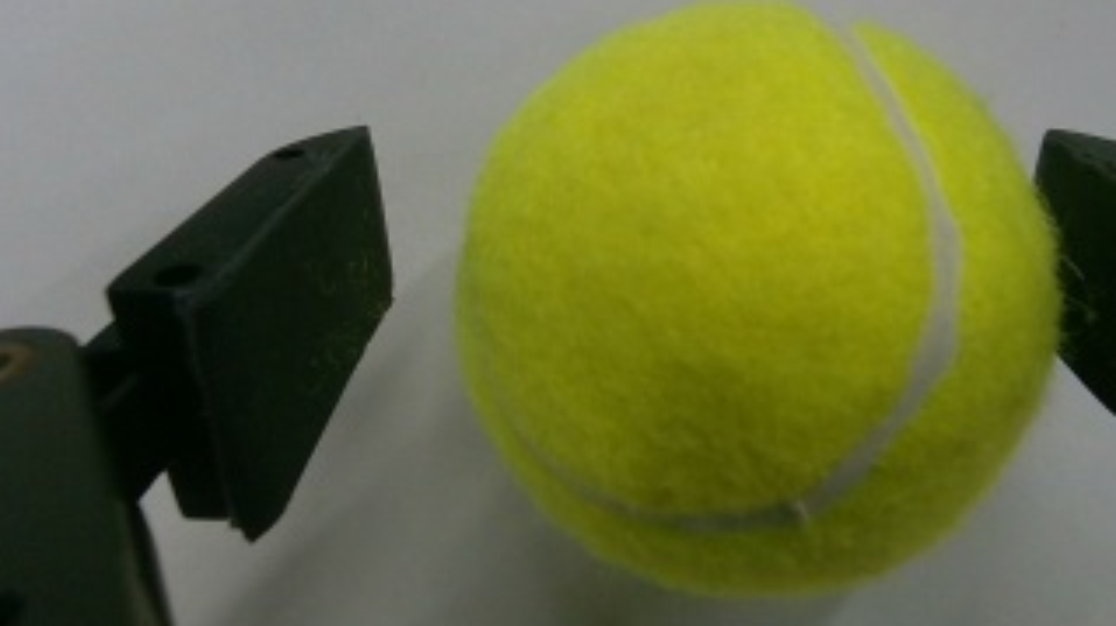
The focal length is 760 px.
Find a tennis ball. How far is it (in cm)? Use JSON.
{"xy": [760, 299], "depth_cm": 5.9}
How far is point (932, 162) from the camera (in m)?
0.065
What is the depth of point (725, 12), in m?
0.075
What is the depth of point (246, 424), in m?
0.069
